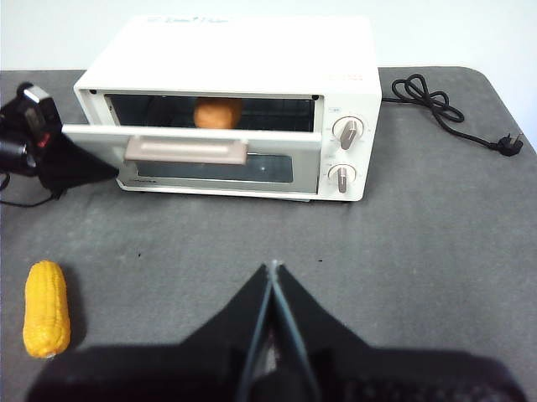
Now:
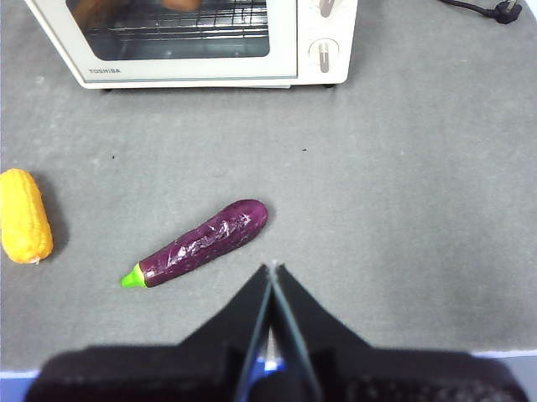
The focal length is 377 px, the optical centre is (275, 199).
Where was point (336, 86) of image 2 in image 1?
[351, 203]
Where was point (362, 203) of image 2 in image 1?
[376, 320]
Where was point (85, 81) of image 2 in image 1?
[123, 184]
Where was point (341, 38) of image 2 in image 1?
[359, 166]
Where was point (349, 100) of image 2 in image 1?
[364, 216]
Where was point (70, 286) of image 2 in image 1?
hidden
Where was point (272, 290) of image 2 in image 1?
on the gripper
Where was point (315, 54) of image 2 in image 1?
[334, 176]
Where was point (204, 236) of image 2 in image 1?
hidden
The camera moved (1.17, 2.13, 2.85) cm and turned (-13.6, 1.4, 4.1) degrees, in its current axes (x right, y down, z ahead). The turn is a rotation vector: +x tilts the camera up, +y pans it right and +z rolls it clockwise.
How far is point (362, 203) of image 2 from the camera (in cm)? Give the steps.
Same point in image 1: (376, 320)
Lens distortion: small
Corrected for the turn = (376, 320) rotated by (13.6, -1.4, -4.1) degrees = (367, 220)
Disparity in y = 220 − 203 = 17 px
Pixels from centre = 220 − 199 = 21 px
Depth = (focal length × move down − pixels from centre × move ahead) ÷ disparity = (377 × 2.13 − 21 × 2.85) ÷ 17 = (803.01 − 59.85) ÷ 17 = 743.16 ÷ 17 = 43.7 cm
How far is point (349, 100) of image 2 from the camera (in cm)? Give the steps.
Same point in image 1: (364, 216)
Lens distortion: small
Corrected for the turn = (364, 216) rotated by (13.6, -1.4, -4.1) degrees = (354, 120)
Disparity in y = 120 − 100 = 20 px
Pixels from centre = 120 − 199 = -79 px
Depth = (focal length × move down − pixels from centre × move ahead) ÷ disparity = (377 × 2.13 − (-79) × 2.85) ÷ 20 = (803.01 − (-225.15)) ÷ 20 = 1028.16 ÷ 20 = 51.4 cm
